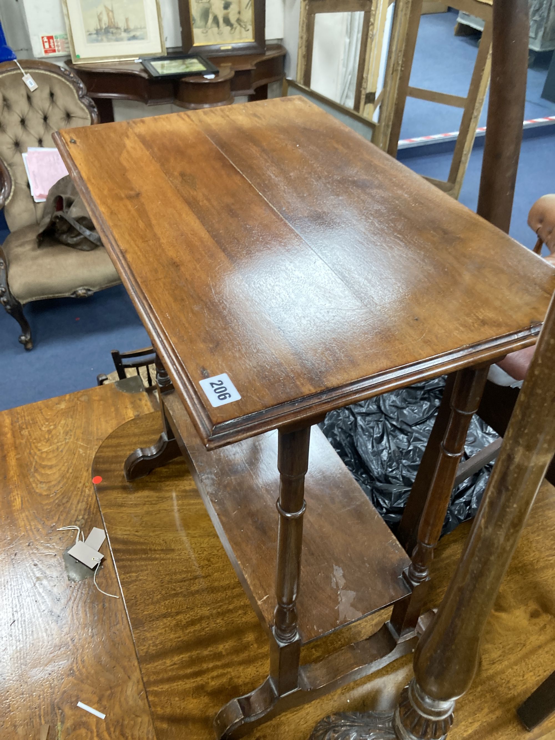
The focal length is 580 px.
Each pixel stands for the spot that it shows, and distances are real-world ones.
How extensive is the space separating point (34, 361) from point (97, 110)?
131cm

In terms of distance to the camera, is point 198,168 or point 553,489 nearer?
point 198,168

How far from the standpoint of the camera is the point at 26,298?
2480mm

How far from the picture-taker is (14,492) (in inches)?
63.3

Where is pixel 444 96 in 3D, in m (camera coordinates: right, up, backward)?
(0.88, 1.44, -3.04)

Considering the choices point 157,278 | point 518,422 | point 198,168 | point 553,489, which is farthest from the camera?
point 553,489

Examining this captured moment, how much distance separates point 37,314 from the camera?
2.85 m

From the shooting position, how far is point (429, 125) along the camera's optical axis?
14.5 feet

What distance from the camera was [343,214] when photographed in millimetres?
850

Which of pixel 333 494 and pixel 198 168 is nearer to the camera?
pixel 198 168

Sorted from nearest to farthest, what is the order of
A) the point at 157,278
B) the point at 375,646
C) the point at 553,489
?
the point at 157,278 → the point at 375,646 → the point at 553,489

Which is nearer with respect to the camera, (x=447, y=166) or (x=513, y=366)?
(x=513, y=366)

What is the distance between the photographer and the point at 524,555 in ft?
4.62

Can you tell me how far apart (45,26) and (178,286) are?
108 inches

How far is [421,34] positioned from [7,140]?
5.19 metres

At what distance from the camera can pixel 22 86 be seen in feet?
8.35

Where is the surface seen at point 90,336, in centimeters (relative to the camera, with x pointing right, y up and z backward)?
(-88, 16, -272)

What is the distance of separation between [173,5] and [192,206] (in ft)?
8.76

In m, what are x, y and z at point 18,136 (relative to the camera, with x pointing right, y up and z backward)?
(-1.18, 1.06, -2.63)

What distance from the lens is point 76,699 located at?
1.23 metres

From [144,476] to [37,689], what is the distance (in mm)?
557

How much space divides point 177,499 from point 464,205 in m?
1.06

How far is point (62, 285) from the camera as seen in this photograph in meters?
2.50
